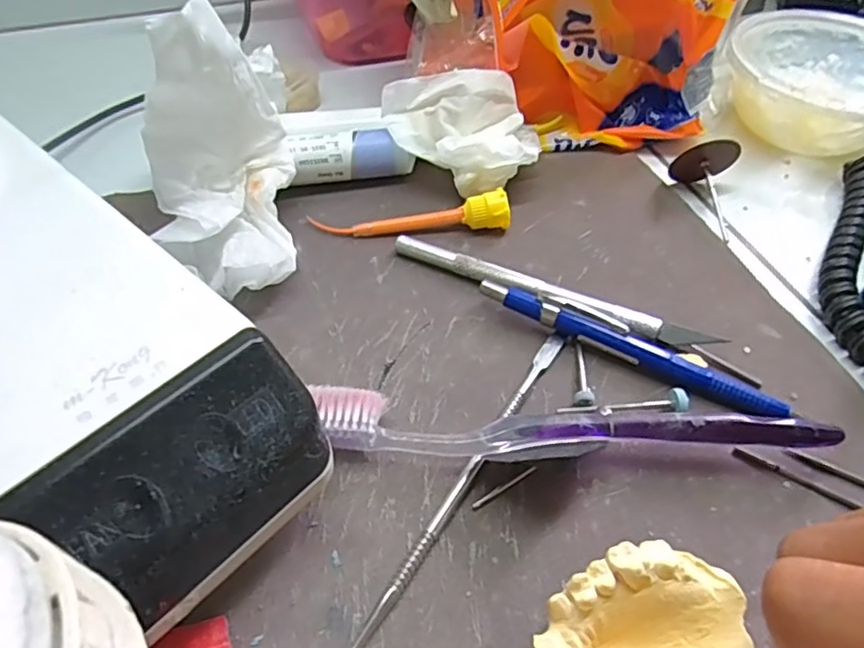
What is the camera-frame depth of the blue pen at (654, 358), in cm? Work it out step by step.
Opposite edges: (480, 286), (788, 417)
Actual size across the line of sight: about 12.9 cm
Size in pixels = sqrt((788 - 480)^2 + (417 - 286)^2) = 335 px
Focal length: about 610 px
Distance = focal length * actual size / size in pixels = 610 * 12.9 / 335 = 23.5 cm
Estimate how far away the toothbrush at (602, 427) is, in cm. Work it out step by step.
Opposite edges: (314, 407), (843, 441)
Actual size across the line of sight: about 18.2 cm
Size in pixels = sqrt((843 - 314)^2 + (441 - 407)^2) = 530 px
Distance = focal length * actual size / size in pixels = 610 * 18.2 / 530 = 20.9 cm
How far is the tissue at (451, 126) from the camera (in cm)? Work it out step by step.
Opposite edges: (390, 133), (537, 134)
Actual size across the line of sight: about 7.1 cm
Size in pixels = sqrt((537 - 390)^2 + (134 - 133)^2) = 147 px
Distance = focal length * actual size / size in pixels = 610 * 7.1 / 147 = 29.5 cm
